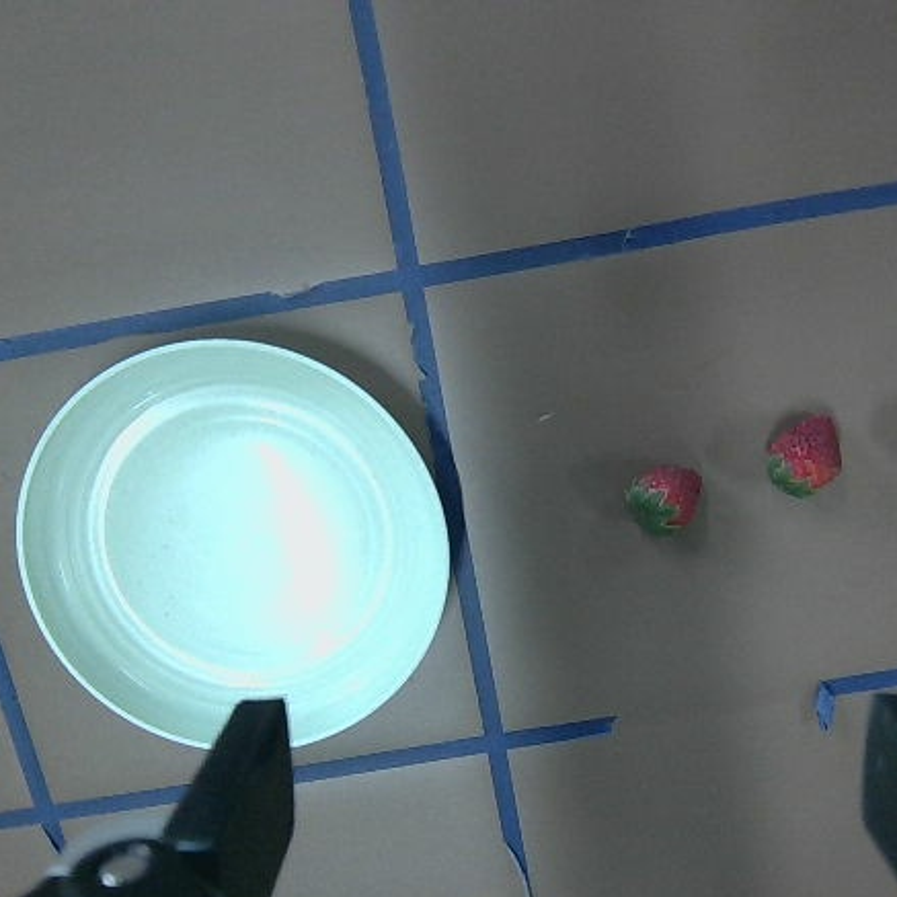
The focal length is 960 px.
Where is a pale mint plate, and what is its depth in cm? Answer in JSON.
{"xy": [232, 522], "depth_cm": 45.6}
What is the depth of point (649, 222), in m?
0.43
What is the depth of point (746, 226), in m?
0.43
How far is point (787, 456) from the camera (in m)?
0.43
